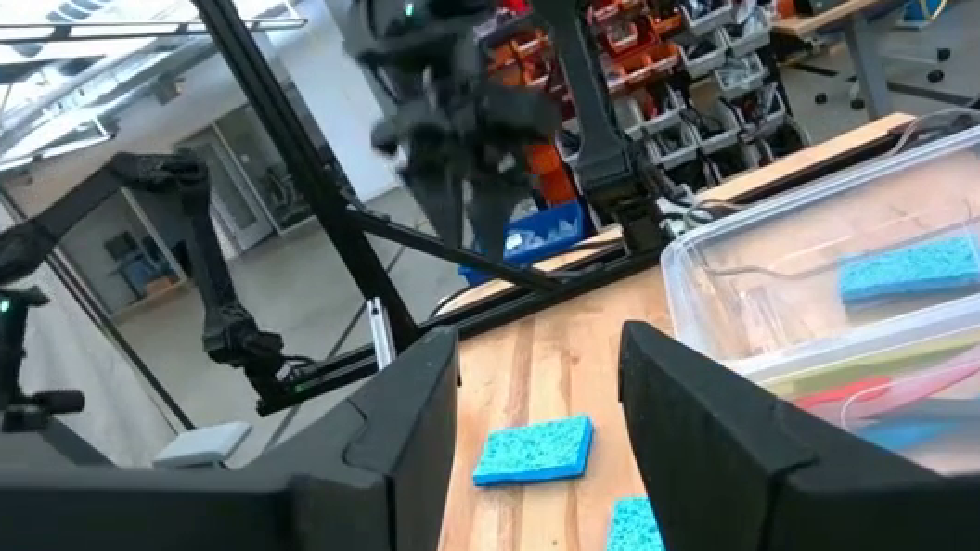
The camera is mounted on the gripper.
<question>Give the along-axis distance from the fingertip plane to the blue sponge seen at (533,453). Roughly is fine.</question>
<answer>0.33 m</answer>
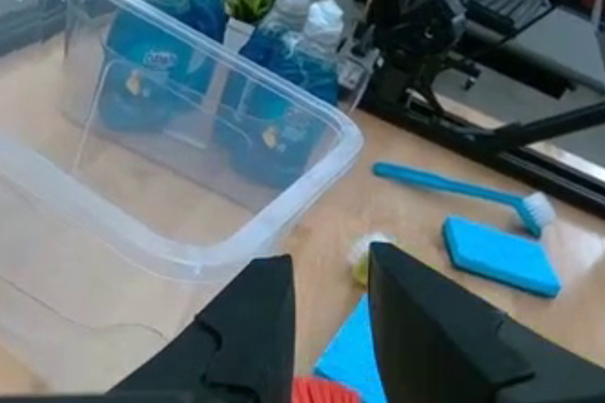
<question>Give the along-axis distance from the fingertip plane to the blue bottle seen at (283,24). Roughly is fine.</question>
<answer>0.41 m</answer>
